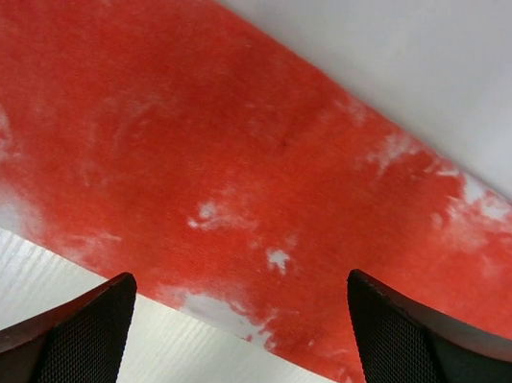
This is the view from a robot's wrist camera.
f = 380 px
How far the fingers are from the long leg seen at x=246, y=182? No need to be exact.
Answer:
Estimated at 6 cm.
